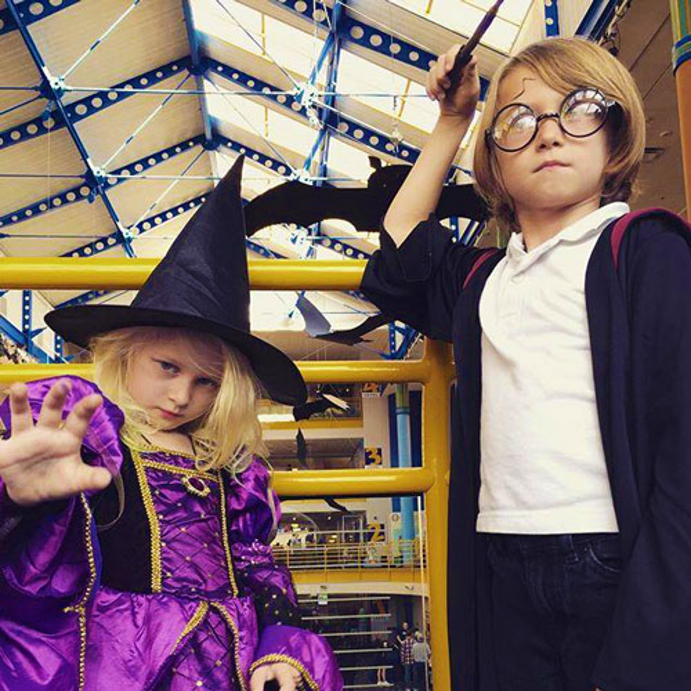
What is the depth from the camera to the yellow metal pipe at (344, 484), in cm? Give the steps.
Edge pixels: (273, 485), (433, 481)
Actual size parallel to the image plane ≈ 26.3 cm
Size in the image = √((433 − 273)² + (485 − 481)²) = 160 px
Focal length ≈ 840 px
Depth = focal length × actual size ÷ size in the image = 840 × 26.3 ÷ 160 = 138.1 cm
